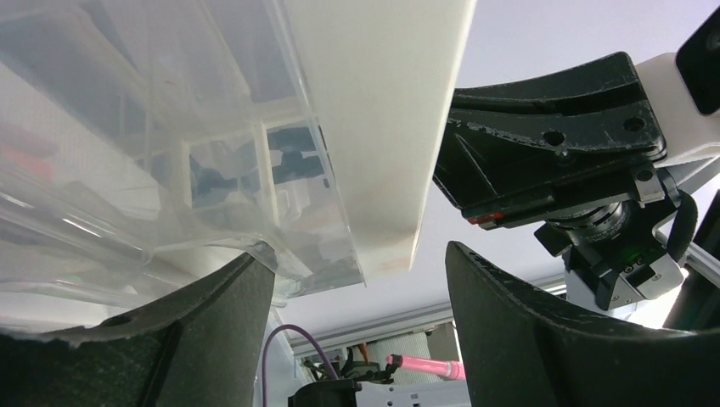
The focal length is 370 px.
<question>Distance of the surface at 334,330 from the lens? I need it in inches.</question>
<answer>About 31.3in</answer>
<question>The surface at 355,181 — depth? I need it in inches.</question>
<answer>About 3.9in</answer>
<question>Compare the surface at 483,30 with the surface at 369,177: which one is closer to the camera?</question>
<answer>The surface at 369,177</answer>
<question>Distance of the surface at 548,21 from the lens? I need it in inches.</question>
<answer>About 19.0in</answer>
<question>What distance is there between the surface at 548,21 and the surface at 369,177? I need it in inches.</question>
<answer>About 20.2in</answer>
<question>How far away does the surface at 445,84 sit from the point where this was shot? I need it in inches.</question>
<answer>About 2.7in</answer>
